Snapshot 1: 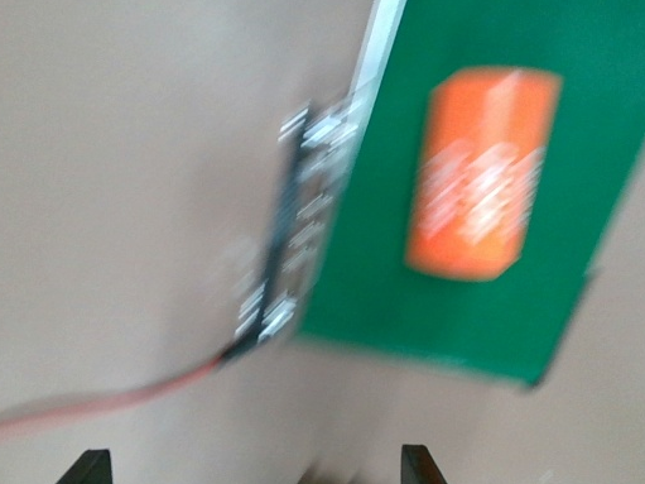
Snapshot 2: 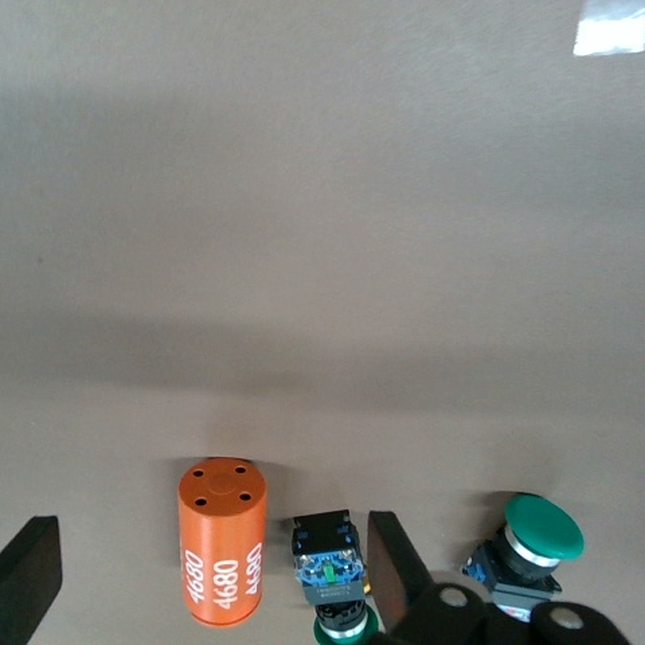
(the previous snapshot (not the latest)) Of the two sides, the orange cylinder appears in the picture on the right.
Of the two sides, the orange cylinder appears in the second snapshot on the left.
